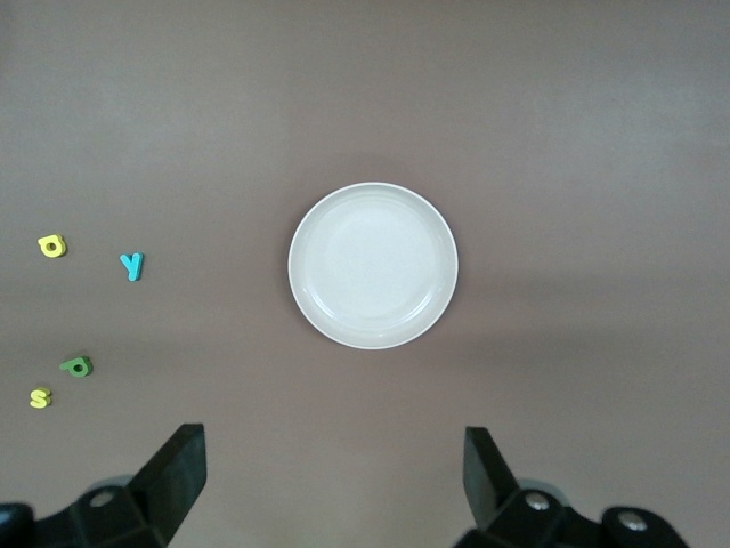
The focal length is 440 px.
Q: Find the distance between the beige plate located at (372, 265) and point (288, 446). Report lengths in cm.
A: Estimated: 27.0 cm.
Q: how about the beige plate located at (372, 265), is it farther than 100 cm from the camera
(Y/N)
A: N.
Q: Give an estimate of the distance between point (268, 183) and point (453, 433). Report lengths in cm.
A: It comes to 39.9 cm.
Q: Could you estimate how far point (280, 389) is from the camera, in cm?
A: It's 57.0 cm away.
